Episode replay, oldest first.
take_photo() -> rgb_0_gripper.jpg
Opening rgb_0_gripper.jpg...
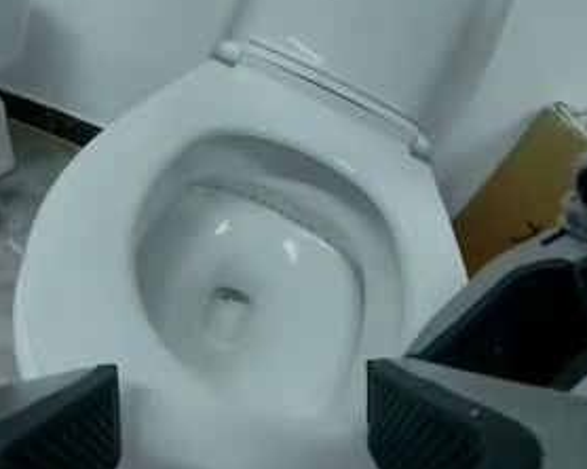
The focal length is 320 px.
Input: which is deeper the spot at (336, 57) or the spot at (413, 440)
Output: spot at (336, 57)
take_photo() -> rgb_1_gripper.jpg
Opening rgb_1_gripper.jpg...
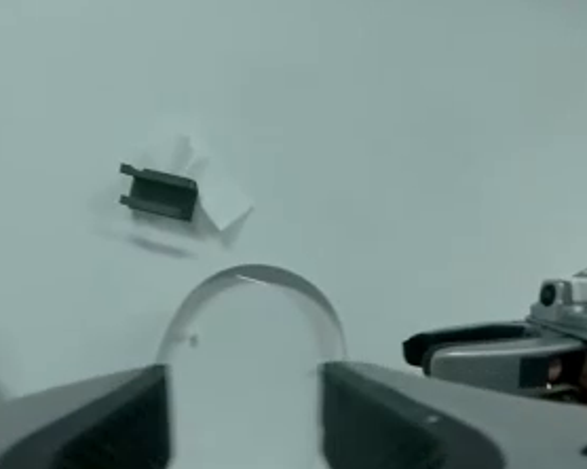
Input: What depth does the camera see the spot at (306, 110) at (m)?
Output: 0.764
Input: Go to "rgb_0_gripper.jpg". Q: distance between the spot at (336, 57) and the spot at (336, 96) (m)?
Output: 0.069
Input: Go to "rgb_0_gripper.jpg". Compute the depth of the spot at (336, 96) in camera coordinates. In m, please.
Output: 0.461
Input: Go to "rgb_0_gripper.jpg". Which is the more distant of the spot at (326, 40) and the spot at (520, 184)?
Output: spot at (520, 184)
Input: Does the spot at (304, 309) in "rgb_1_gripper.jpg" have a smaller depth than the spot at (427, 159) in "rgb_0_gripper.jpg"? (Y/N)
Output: N
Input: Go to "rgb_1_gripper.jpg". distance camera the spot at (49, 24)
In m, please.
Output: 0.676
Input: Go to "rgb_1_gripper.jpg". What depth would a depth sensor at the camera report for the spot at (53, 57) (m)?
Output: 0.685
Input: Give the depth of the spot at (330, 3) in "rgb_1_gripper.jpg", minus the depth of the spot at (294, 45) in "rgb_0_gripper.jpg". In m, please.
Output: 0.303
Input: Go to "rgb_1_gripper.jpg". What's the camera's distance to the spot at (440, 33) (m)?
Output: 0.795
